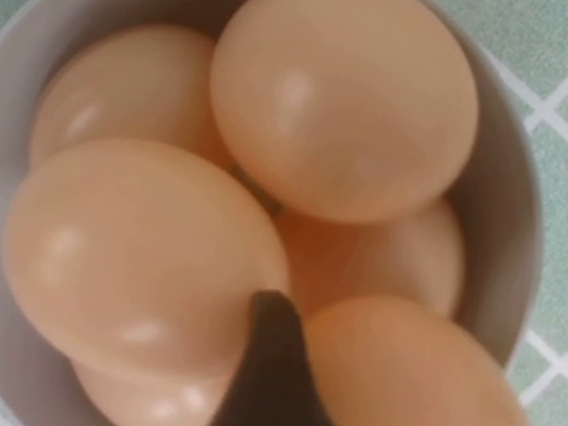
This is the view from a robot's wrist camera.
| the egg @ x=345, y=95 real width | 0.048 metres |
